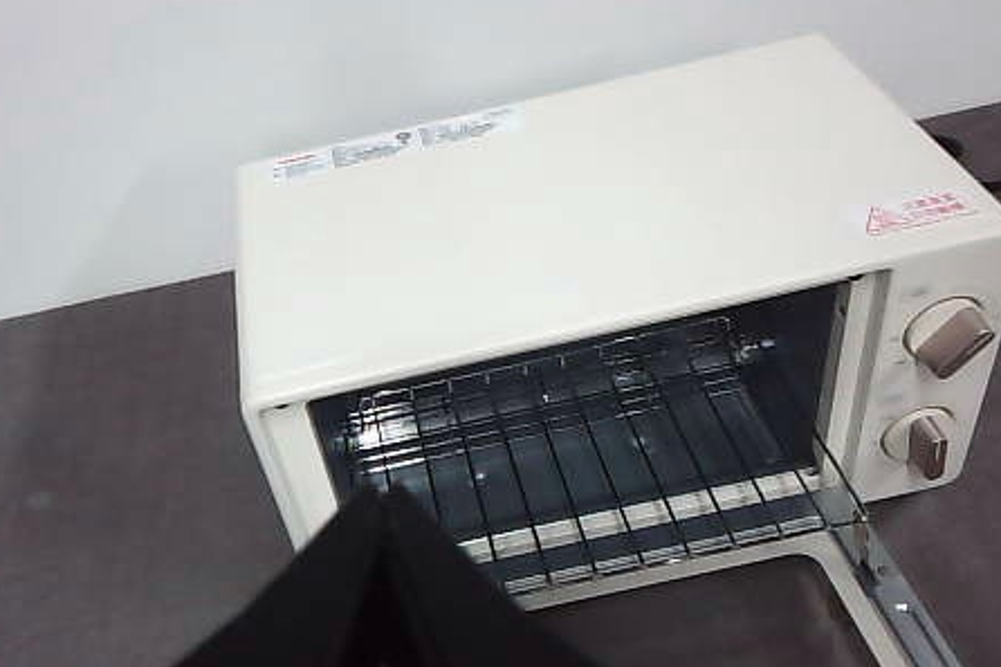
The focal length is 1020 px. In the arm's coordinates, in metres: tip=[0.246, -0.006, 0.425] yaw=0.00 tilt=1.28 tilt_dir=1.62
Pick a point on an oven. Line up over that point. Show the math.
Oven: pixel (589, 212)
Where the gripper would land: below the image
Offset right in the image ≈ 0.075 m
Offset up in the image ≈ 0.361 m
Image right, in the arm's axes = (cos(yaw), sin(yaw)) = (cos(0.00), sin(0.00)) = (1.000, 0.000)
Image up, in the arm's axes = (-sin(yaw), cos(yaw)) = (0.000, 1.000)
Move = offset right * image right + offset up * image up = 0.075 * (1.000, 0.000) + 0.361 * (0.000, 1.000) = (0.075, 0.361) m
New position = tip + move = (0.246, -0.006) + (0.075, 0.361) = (0.321, 0.355) m
Length of the move = sqrt(0.075^2 + 0.361^2) = 0.369 m
Lined up before the move (within 0.02 m)? 0.369 >= 0.02, so no
